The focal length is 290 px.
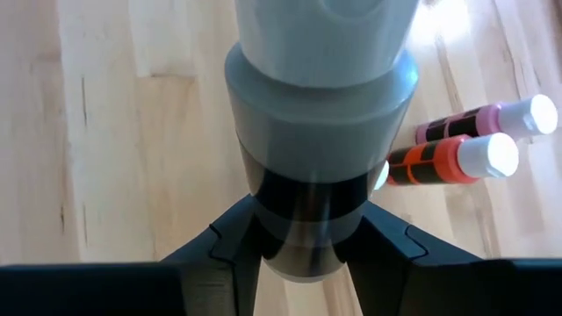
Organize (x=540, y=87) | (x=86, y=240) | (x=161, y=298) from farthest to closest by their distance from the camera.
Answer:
(x=540, y=87) → (x=86, y=240) → (x=161, y=298)

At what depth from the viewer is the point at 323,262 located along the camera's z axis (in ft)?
0.280

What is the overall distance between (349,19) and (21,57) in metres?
0.243

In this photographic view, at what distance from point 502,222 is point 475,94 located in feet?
0.457

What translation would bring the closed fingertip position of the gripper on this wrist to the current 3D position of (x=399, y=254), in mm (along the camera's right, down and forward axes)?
(16, 3, -47)

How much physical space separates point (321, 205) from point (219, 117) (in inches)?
7.02

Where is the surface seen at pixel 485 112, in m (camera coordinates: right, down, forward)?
(0.156, -0.033, 0.214)

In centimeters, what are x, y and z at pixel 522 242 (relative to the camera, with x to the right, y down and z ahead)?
(25.8, 9.2, 30.0)

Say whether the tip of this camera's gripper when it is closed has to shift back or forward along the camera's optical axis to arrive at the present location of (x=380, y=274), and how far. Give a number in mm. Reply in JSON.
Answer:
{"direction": "back", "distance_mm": 38}

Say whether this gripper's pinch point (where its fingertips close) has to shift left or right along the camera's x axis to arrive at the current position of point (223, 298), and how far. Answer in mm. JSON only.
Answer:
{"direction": "left", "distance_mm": 21}

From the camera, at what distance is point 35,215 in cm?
18.1

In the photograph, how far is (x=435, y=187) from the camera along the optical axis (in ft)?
0.909

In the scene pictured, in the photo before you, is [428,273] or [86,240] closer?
[428,273]

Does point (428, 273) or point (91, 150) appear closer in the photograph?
point (428, 273)

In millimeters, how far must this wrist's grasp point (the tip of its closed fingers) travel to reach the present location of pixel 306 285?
145

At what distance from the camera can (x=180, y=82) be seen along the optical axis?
0.219 meters

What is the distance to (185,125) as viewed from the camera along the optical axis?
0.216 meters

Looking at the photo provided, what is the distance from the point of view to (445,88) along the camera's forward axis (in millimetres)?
298

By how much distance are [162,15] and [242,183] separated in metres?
0.146

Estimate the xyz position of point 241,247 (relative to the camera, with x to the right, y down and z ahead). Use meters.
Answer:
(-0.009, 0.021, 0.067)

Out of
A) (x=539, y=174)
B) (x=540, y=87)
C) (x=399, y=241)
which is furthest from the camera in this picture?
(x=540, y=87)

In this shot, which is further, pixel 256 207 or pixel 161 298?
pixel 256 207

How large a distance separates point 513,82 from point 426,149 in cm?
21.6

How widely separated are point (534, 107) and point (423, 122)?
0.327 ft

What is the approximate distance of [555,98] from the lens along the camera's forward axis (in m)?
0.348

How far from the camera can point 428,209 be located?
0.888 ft

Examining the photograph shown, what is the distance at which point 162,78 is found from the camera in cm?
21.5
